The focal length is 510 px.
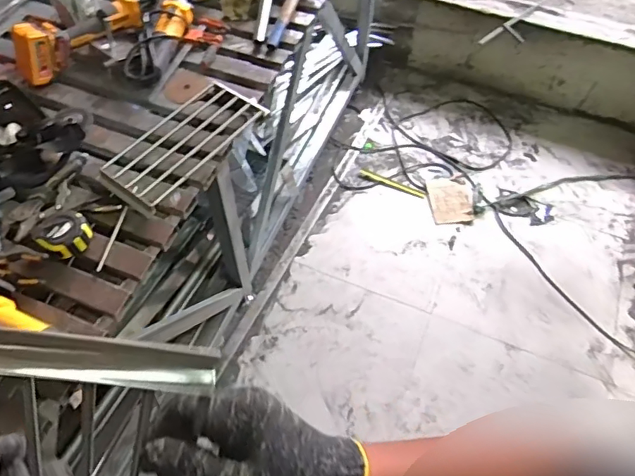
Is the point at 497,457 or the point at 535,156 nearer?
the point at 497,457

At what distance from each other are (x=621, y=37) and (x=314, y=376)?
5.499 ft

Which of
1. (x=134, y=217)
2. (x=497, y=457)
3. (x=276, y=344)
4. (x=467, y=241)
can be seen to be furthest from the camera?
(x=467, y=241)

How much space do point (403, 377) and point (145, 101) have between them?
1.125 metres

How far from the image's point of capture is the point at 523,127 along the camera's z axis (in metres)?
2.251

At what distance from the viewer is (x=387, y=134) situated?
2190mm

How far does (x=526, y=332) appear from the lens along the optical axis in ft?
5.555

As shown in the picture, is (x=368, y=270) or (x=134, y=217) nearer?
(x=134, y=217)

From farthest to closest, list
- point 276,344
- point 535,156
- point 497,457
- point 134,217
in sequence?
point 535,156 > point 276,344 > point 497,457 > point 134,217

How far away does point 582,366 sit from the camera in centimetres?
158.8

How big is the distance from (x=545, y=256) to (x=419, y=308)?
493mm

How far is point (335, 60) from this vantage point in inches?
83.11

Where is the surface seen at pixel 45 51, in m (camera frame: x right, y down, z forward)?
(-0.583, -0.399, 1.064)

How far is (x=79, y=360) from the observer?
0.304 m

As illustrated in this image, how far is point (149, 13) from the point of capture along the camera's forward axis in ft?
3.919

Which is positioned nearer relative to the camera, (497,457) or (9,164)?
(9,164)

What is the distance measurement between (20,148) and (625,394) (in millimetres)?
1737

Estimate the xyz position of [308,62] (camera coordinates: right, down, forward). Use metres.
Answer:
(-0.040, -0.750, 2.158)

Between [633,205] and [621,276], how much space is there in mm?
326

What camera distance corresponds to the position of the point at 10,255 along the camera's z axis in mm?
879

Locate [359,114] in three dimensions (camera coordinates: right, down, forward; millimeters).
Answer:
(183, -548, 2247)

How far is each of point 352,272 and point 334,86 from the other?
2.611 ft

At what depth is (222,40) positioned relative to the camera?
1.198m
